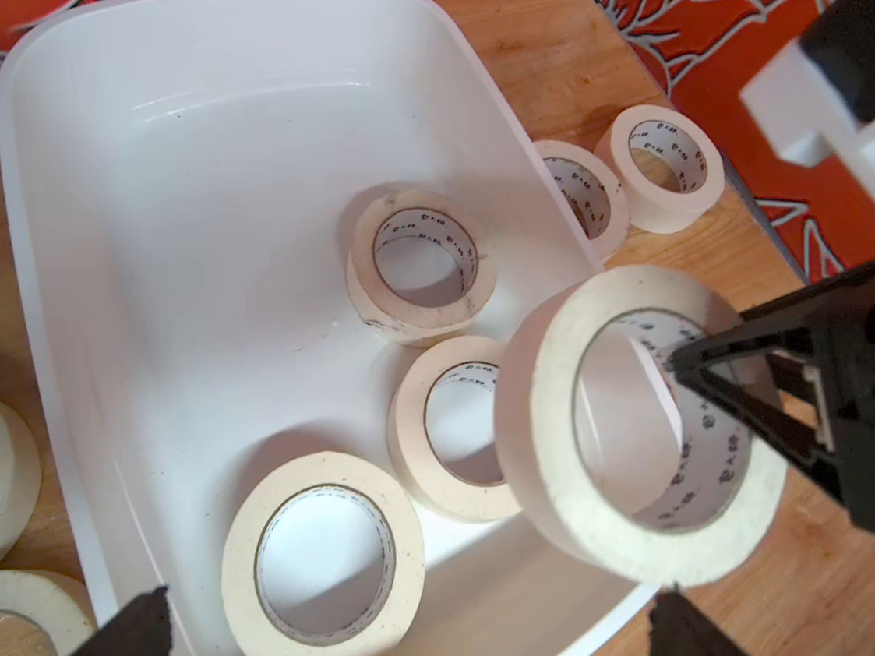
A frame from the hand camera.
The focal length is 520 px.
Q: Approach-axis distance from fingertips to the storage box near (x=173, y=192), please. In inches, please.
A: About 13.7 in, forward only.
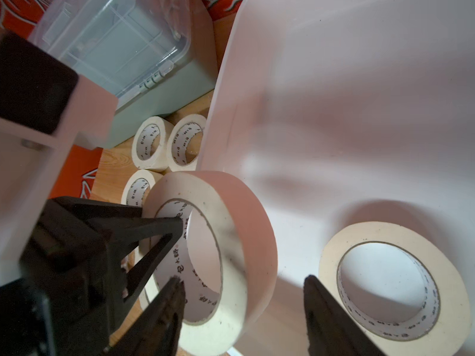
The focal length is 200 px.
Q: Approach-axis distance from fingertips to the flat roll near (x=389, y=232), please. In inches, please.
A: About 3.6 in, forward only.
